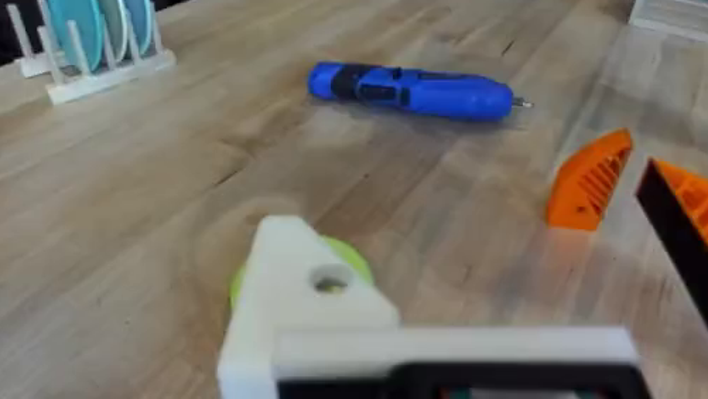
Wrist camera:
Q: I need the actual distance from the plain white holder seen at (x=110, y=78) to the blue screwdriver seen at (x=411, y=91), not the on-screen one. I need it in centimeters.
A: 30.5 centimeters.
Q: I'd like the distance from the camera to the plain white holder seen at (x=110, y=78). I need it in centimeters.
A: 52.1 centimeters.
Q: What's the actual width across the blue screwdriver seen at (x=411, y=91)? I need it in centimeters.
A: 4.3 centimeters.
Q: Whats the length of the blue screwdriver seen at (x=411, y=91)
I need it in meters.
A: 0.234 meters.
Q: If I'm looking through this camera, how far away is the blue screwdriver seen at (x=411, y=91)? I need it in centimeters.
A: 50.0 centimeters.
